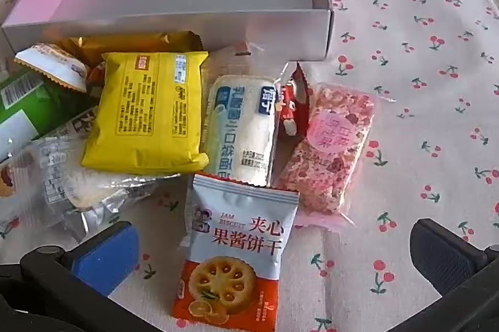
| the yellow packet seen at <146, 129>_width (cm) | 5 |
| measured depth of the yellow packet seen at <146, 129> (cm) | 20 |
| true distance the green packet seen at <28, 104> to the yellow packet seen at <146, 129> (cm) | 10 |
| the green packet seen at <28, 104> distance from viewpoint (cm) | 23 |
